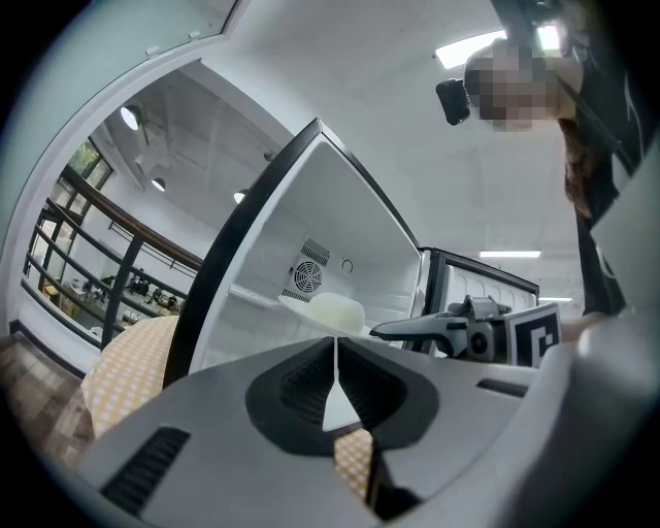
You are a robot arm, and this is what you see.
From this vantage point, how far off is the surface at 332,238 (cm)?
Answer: About 44.3 centimeters.
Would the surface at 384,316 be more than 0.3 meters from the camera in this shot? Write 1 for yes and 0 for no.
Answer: 1
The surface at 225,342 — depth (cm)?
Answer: 28.1 centimeters from the camera.
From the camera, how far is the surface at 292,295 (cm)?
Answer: Roughly 38.3 centimeters from the viewpoint.
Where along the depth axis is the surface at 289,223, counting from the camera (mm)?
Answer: Maybe 379 millimeters.
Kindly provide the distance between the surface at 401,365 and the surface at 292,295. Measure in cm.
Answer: Roughly 34.6 centimeters in a straight line.
